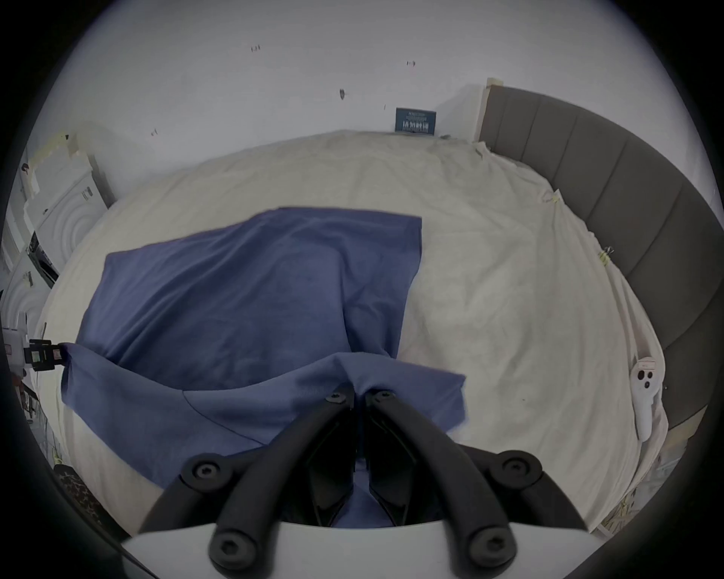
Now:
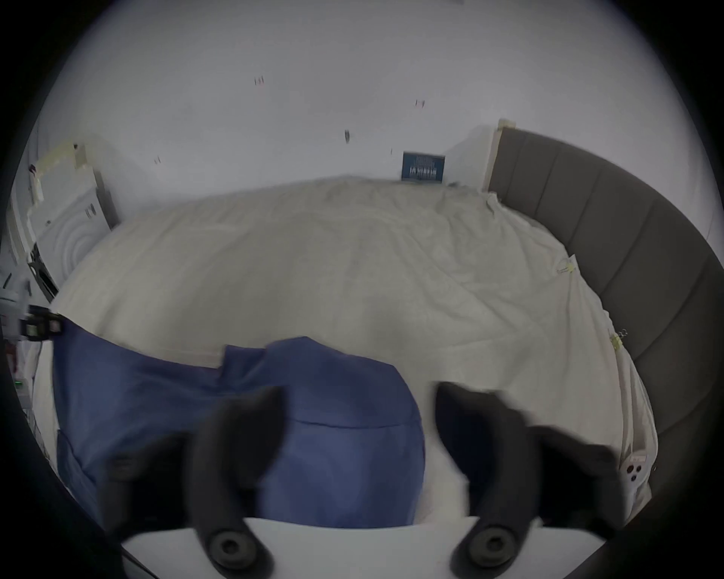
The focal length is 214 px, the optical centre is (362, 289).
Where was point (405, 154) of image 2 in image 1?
[398, 109]
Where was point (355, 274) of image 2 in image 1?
[358, 189]
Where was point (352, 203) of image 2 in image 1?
[350, 147]
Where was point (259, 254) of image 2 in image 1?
[269, 184]
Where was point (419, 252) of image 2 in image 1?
[413, 175]
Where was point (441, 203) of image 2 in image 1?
[433, 147]
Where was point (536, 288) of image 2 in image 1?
[522, 206]
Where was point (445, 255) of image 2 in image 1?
[436, 178]
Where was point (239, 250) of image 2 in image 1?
[249, 185]
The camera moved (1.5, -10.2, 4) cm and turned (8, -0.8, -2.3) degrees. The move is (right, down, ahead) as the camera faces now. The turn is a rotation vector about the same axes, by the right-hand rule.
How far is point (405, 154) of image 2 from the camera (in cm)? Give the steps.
In image 1: (398, 109)
Lens distortion: too large to triangulate
Depth by eye ≈ 72.6 cm
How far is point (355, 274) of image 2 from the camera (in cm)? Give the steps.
In image 1: (358, 189)
Lens distortion: too large to triangulate
Depth by eye ≈ 32.7 cm
